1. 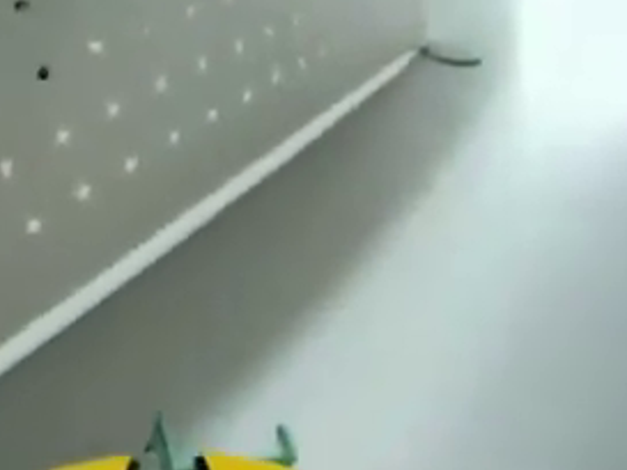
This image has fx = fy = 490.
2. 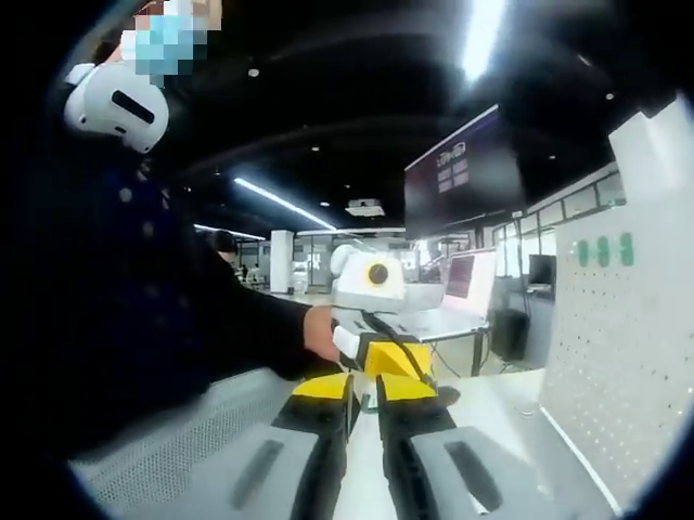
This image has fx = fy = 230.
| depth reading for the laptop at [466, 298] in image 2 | 74.2 centimeters |
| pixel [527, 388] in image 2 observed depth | 38.6 centimeters |
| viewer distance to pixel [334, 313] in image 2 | 22.8 centimeters |
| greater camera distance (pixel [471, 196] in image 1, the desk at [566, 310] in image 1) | Pixel [471, 196] in image 1 |
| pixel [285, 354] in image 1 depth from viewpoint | 17.5 centimeters |
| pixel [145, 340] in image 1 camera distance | 17.9 centimeters |
